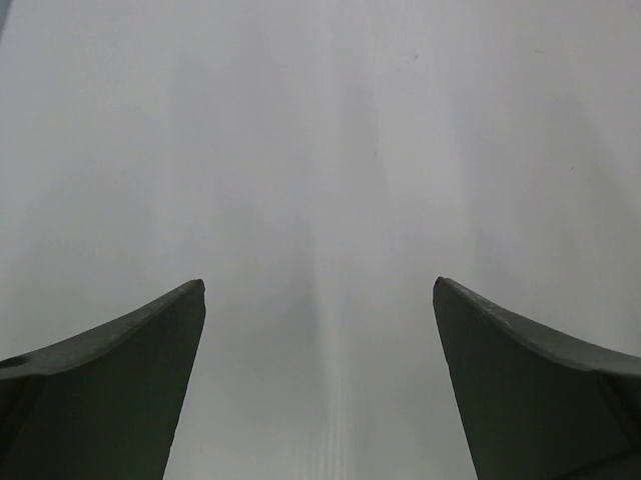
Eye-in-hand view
Give the depth of the point at (37, 222) relative to the camera. Estimated at 262 mm.
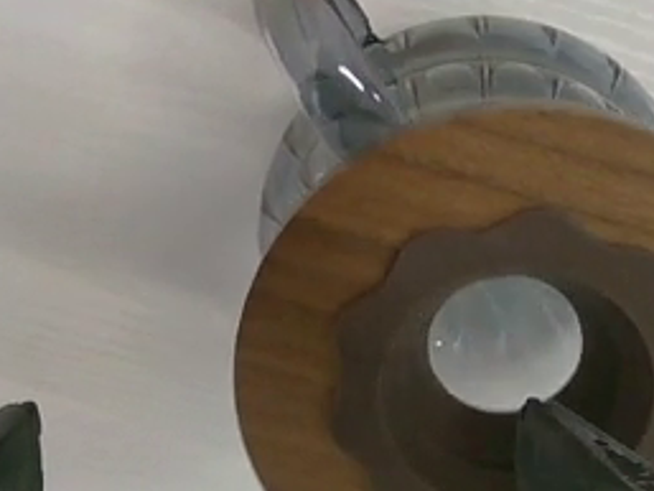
Give the depth of the point at (263, 161) relative to the camera. Estimated at 275 mm.
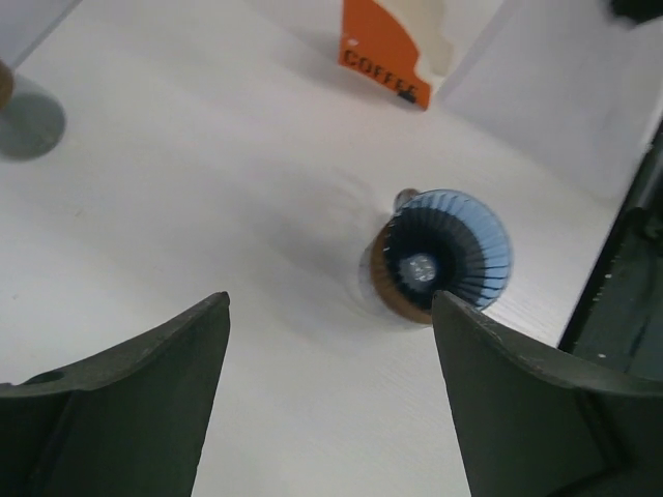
Give the depth of the point at (96, 304) relative to the camera. Estimated at 420 mm.
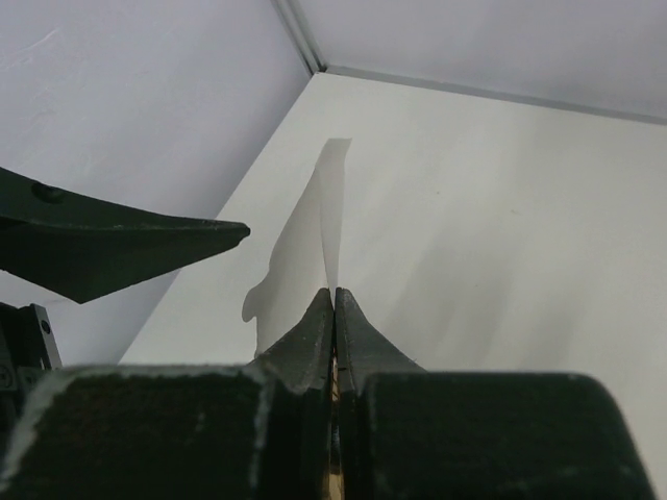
Give the depth of the point at (113, 250) relative to the camera. Estimated at 145 mm.
